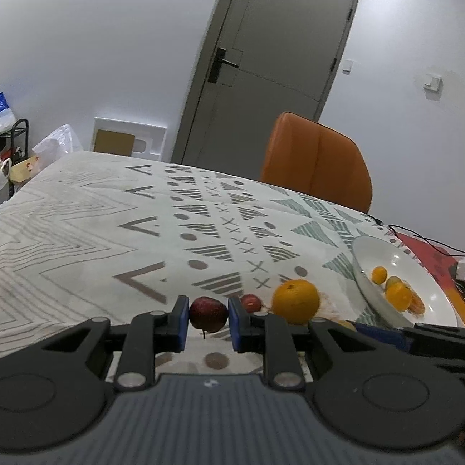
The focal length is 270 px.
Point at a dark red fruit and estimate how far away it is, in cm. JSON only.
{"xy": [207, 313], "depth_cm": 13.4}
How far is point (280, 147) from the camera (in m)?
0.673
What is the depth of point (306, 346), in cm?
9.1
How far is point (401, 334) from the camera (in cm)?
14.2
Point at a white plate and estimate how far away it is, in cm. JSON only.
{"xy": [372, 252], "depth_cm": 34.6}
